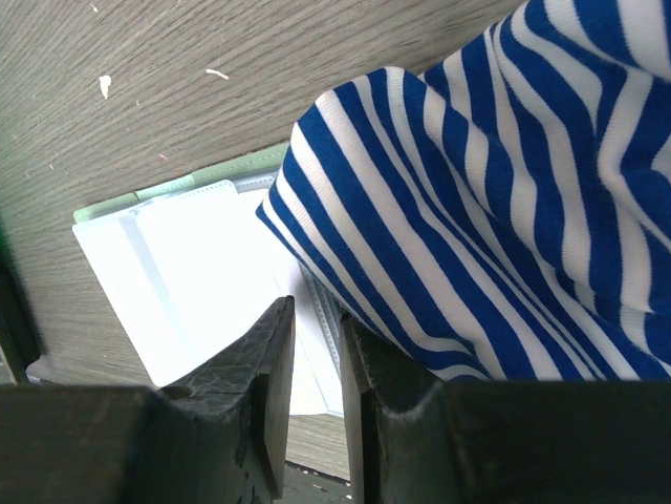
1. Compute the depth of the spot at pixel <639, 252> in camera coordinates.
1. 0.074 m 2. 0.139 m 3. 0.040 m 4. 0.260 m
1. 0.074 m
2. Compared with the spot at pixel <144, 153>, is the spot at pixel <415, 62> closer to the camera?
1. Yes 2. No
1. Yes
3. How far away does the spot at pixel <430, 153> sit from the point where this was shot?
1. 0.062 m 2. 0.098 m
2. 0.098 m
4. How far does the camera sit from the spot at pixel <410, 297>?
1. 0.142 m 2. 0.204 m 3. 0.100 m 4. 0.292 m
3. 0.100 m
5. Can you tell how far the spot at pixel <580, 300> is from the camera?
1. 0.139 m 2. 0.056 m 3. 0.088 m 4. 0.219 m
3. 0.088 m
